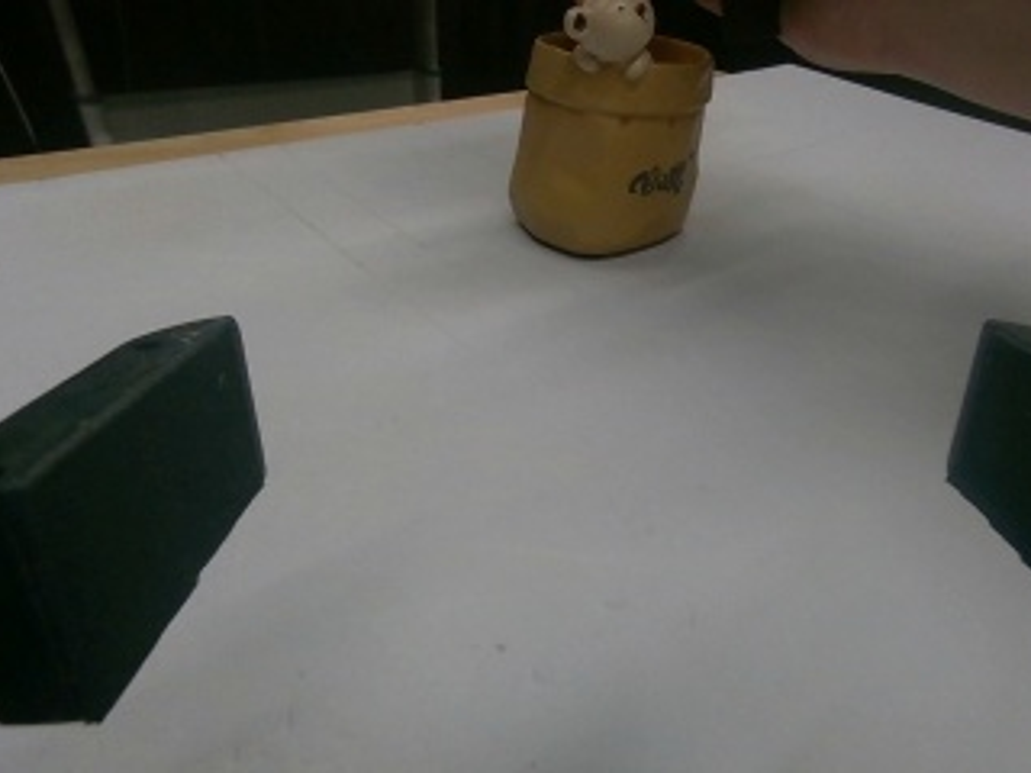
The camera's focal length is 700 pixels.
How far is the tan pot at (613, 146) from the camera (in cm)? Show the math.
Physical size ≈ 7.4 cm
Edges: (523, 114), (699, 142)
Apparent size = √((699 - 523)² + (142 - 114)²) = 178 px
Depth = focal length · physical size / apparent size = 700 · 7.4 / 178 = 29.1 cm
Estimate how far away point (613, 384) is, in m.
0.232
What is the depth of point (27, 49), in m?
1.264
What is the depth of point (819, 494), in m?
0.197
